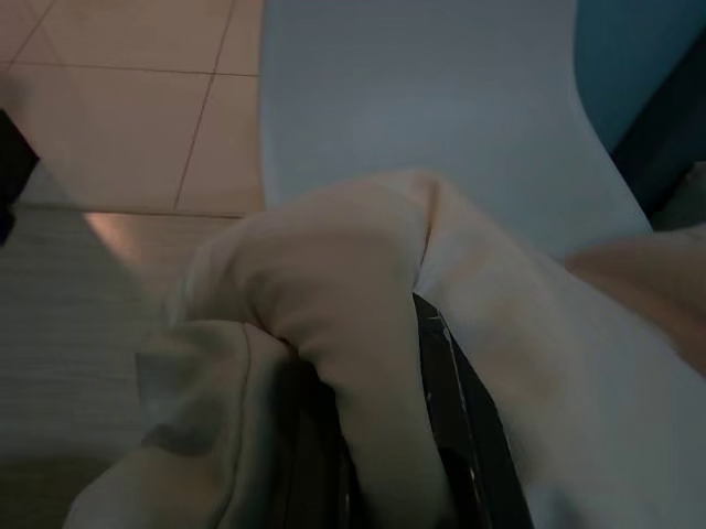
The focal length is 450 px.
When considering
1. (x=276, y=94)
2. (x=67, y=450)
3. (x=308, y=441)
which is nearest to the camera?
(x=308, y=441)

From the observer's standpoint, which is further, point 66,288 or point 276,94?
point 66,288

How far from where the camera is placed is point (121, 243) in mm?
925

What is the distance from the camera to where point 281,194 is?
48.8 cm

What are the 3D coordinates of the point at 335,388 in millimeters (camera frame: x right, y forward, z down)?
(-3, 68, 19)

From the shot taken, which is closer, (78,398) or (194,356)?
(194,356)

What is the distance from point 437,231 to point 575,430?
0.056 meters

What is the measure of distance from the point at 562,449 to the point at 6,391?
1030mm

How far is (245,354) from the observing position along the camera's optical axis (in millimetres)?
79

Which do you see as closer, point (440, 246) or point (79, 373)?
point (440, 246)

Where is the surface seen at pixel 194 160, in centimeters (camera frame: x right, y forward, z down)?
(-38.2, 104.4, -24.0)

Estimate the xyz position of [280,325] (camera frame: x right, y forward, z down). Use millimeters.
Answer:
(-14, 83, 12)

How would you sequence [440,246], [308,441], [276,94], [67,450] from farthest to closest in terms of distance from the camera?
[67,450] → [276,94] → [440,246] → [308,441]

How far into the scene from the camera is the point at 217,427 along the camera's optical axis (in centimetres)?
7.4

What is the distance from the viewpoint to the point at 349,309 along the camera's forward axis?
74mm

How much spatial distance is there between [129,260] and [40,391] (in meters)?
0.286

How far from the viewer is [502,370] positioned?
0.303 feet

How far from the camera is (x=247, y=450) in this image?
7.0 centimetres

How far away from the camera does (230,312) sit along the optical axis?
0.336 ft

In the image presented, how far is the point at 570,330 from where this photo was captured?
101 millimetres

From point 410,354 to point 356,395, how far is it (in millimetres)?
11

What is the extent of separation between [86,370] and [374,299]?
929 millimetres

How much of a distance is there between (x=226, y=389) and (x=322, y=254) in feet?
0.101
